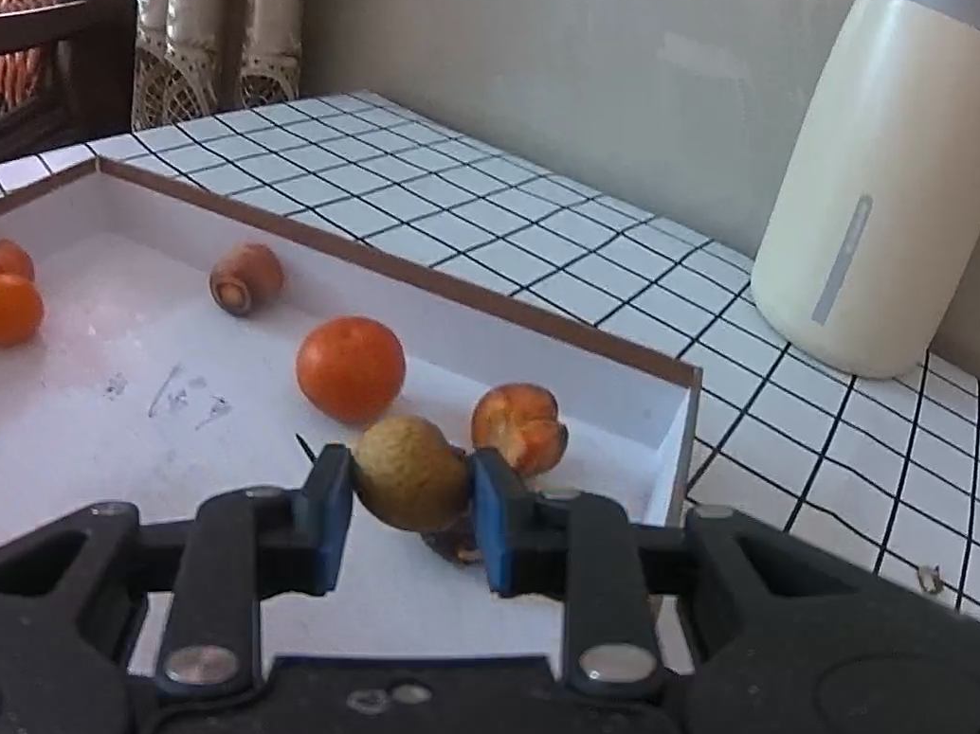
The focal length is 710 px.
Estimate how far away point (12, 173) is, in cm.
44.0
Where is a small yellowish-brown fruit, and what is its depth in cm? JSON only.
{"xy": [411, 473], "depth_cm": 13.2}
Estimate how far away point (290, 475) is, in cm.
25.2
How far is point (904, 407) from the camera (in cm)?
34.1
